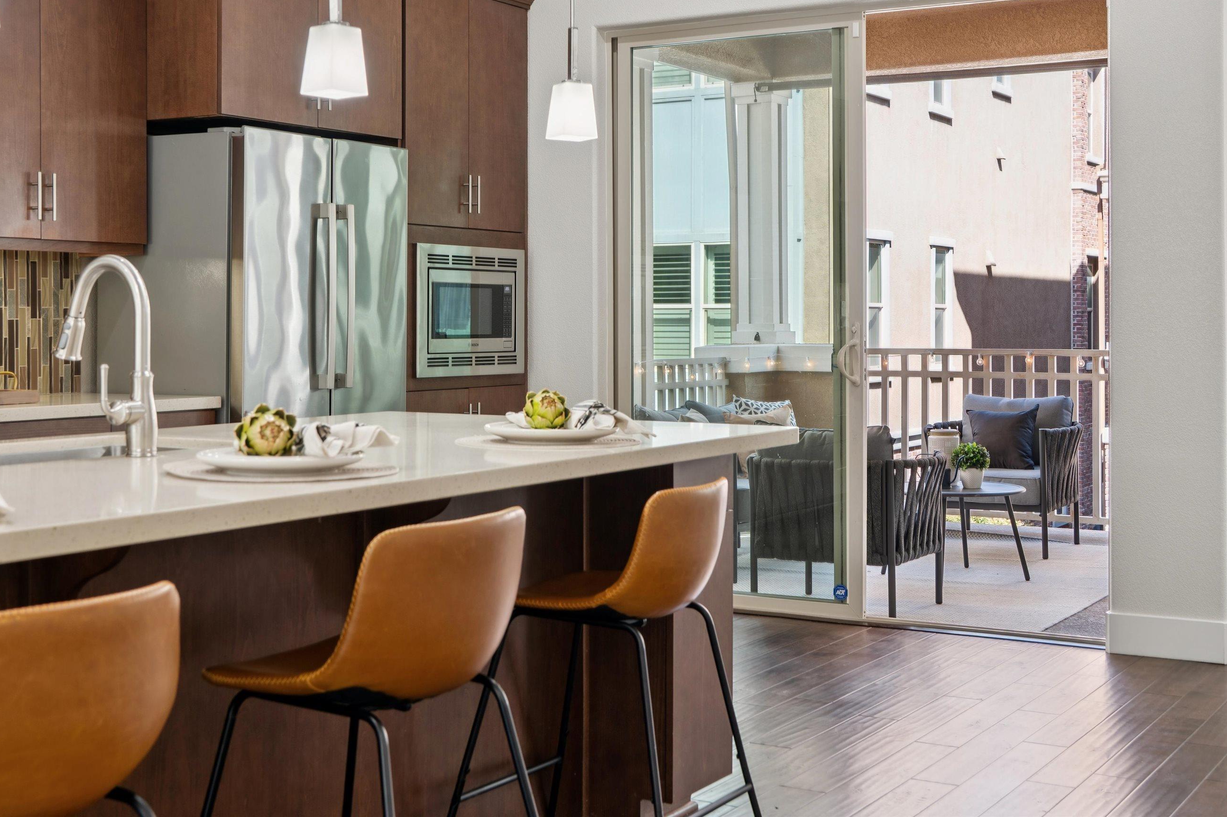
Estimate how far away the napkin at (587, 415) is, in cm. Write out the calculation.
Edges: (506, 417), (644, 425)
Physical size ≈ 31.5 cm
Size in the image = √((644 - 506)² + (425 - 417)²) = 138 px
Focal length ≈ 1620 px
Distance from the camera = focal length × physical size / size in the image = 1620 × 31.5 / 138 = 369.8 cm
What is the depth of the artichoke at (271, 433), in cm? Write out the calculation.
Edges: (234, 431), (296, 431)
Physical size ≈ 11.4 cm
Size in the image = 296 - 234 = 62 px
Distance from the camera = focal length × physical size / size in the image = 1620 × 11.4 / 62 = 297.9 cm
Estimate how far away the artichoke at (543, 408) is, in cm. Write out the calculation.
Edges: (523, 410), (568, 410)
Physical size ≈ 10.1 cm
Size in the image = 568 - 523 = 45 px
Distance from the camera = focal length × physical size / size in the image = 1620 × 10.1 / 45 = 363.6 cm
